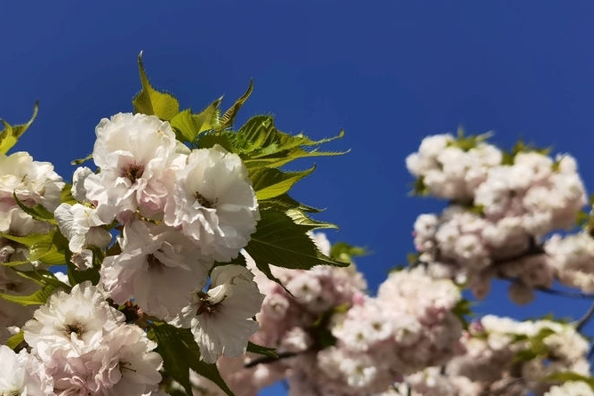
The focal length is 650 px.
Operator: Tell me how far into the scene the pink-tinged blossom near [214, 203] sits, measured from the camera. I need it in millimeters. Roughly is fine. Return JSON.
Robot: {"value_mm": 248}
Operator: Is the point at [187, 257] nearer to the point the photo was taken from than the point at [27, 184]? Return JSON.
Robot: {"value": true}
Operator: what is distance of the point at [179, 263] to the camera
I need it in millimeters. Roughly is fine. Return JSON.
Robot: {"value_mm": 246}
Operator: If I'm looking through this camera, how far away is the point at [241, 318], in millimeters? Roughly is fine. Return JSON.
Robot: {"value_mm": 269}
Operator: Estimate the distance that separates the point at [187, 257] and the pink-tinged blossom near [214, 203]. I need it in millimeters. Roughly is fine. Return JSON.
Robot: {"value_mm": 24}
